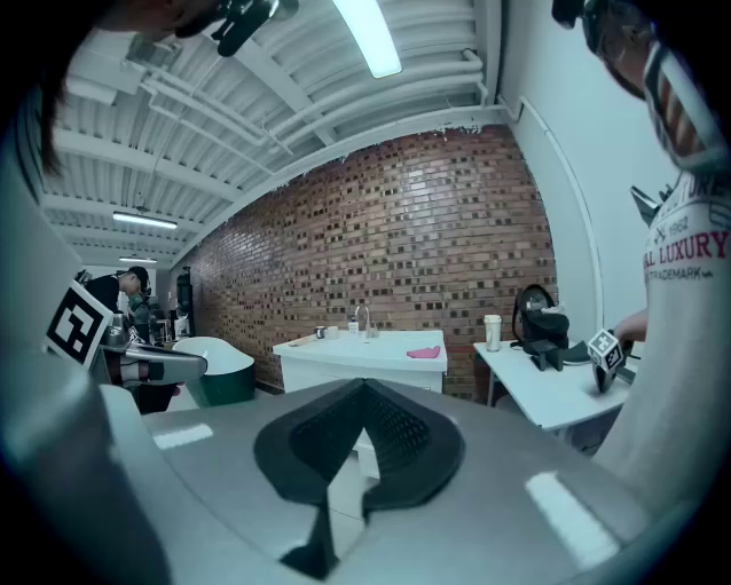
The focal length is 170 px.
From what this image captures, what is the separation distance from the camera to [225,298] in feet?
6.761

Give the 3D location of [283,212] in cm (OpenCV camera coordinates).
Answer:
(-87.6, -85.7, 165.5)

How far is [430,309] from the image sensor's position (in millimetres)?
1163

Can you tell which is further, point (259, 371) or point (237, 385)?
point (259, 371)

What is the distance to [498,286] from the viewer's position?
39.42 inches

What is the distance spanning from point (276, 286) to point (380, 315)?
44.20 inches

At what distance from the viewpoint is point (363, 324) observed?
4.395ft

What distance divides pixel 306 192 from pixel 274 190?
0.545m

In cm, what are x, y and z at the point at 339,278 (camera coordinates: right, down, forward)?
(-21.2, -11.3, 141.1)

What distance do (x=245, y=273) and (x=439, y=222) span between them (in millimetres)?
2145

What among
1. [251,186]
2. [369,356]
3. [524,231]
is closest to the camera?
[369,356]

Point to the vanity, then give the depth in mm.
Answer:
(360, 357), 802 mm

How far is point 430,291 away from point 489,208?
2.474 ft

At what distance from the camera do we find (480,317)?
1.042 metres

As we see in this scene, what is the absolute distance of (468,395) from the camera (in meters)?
1.050

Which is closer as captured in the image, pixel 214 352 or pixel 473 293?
pixel 473 293

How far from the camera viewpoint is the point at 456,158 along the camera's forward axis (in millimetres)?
1075

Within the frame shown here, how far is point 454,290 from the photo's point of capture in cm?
110.8
